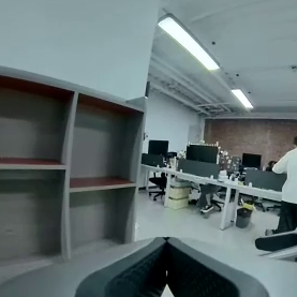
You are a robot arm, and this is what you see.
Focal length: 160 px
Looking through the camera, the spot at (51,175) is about 0.5 meters away.
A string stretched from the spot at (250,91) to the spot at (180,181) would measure 2.8 meters.
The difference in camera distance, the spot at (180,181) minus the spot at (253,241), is 1.3 meters.
